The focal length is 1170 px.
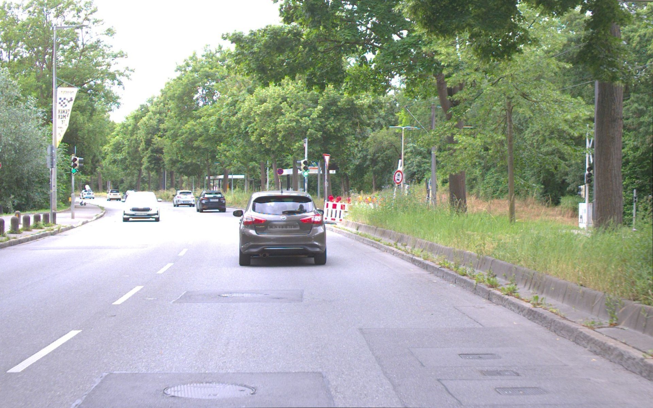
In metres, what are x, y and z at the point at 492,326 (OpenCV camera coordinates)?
(1.90, 1.42, 13.18)

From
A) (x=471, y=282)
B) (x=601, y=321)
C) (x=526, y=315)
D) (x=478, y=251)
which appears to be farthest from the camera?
(x=478, y=251)

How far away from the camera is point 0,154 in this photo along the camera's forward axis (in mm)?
72030

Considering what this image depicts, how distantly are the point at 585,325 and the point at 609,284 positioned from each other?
0.52 meters

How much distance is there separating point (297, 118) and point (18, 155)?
2022 cm

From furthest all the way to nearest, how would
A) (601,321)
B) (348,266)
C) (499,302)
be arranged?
(348,266), (499,302), (601,321)

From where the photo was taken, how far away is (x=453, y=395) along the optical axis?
8749mm

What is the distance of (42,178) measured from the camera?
7599 cm

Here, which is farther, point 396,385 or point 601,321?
point 601,321

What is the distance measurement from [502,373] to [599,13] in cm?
1068

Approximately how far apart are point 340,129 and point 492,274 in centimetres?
4422

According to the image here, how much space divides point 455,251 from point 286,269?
332cm

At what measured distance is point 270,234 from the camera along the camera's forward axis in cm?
2247

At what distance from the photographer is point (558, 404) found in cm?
829

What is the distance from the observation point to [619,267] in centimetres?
1257

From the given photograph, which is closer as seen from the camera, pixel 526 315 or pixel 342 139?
pixel 526 315

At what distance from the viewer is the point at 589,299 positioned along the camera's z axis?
12.9 meters

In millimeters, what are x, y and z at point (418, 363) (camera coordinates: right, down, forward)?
(824, 1430, 10250)

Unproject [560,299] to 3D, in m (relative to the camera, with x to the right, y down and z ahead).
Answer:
(2.87, 1.20, 14.16)

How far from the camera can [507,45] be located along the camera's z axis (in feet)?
68.1

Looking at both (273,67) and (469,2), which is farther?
(273,67)

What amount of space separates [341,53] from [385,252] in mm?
8919

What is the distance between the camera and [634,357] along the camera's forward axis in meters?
9.74
